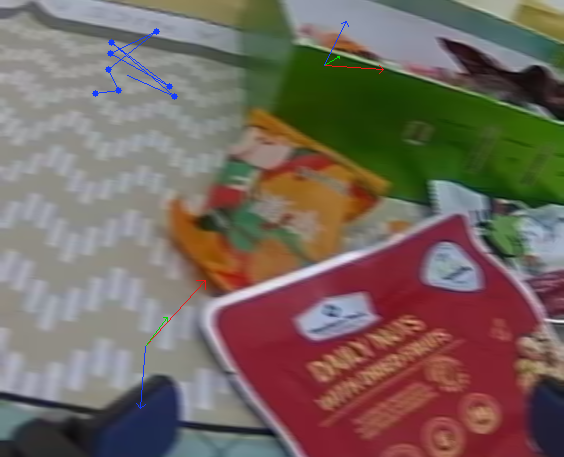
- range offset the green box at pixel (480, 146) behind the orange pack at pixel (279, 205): 5.2 cm
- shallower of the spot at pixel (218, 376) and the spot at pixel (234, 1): the spot at pixel (218, 376)
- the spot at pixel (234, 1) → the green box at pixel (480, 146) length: 28.8 cm
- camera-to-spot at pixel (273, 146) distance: 27.3 cm
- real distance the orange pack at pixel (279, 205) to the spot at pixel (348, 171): 3.6 cm
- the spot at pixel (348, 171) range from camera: 27.1 cm
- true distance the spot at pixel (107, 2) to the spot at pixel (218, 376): 33.1 cm
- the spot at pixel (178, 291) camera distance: 22.9 cm
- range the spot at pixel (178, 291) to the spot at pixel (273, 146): 8.1 cm
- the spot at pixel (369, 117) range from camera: 29.3 cm
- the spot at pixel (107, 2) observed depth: 42.9 cm
